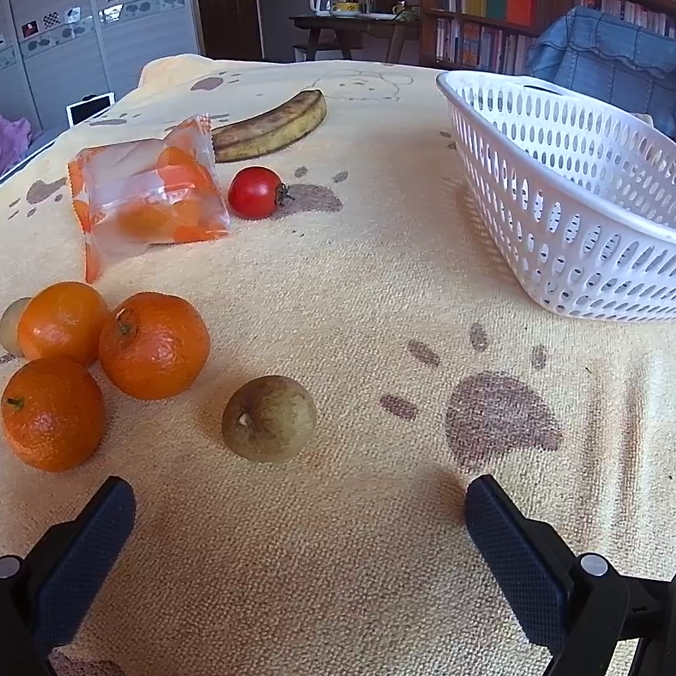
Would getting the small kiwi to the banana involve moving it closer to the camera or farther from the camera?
farther
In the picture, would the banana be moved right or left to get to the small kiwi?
left
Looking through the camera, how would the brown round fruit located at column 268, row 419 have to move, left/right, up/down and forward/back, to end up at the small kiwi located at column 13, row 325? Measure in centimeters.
12.0 cm left, 3.3 cm up, 3.8 cm forward
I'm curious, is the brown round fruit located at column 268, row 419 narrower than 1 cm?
no
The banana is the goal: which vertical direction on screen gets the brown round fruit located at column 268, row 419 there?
up
